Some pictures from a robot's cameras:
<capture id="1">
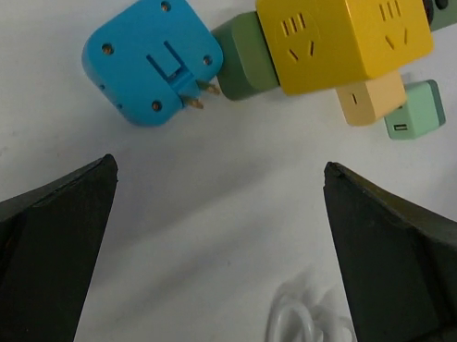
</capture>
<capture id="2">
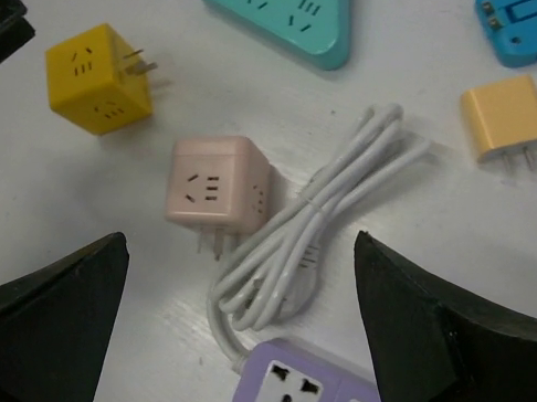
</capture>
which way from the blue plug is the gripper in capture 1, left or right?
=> Right.
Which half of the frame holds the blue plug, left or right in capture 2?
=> Right.
